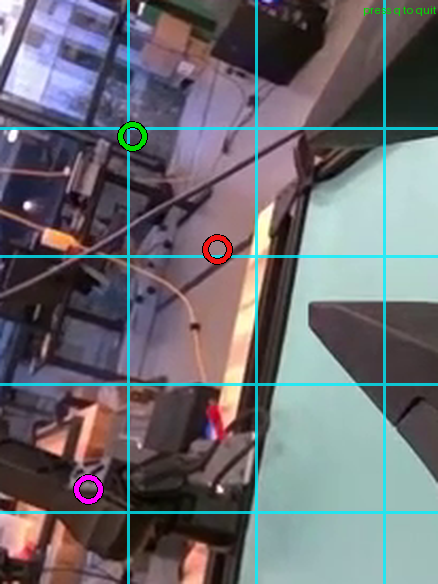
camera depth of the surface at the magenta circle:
0.60 m
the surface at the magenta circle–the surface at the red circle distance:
3.46 m
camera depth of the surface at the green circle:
5.19 m
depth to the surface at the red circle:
4.03 m
